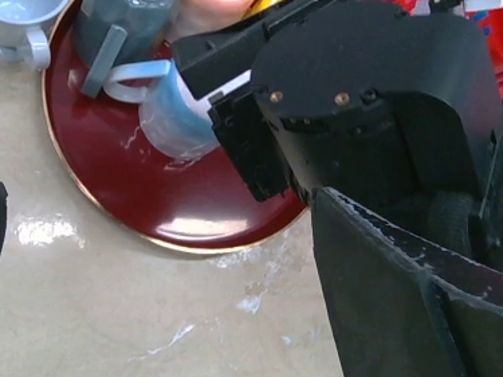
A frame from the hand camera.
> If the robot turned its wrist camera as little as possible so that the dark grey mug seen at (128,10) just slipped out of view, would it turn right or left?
right
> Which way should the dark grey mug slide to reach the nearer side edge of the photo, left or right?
left
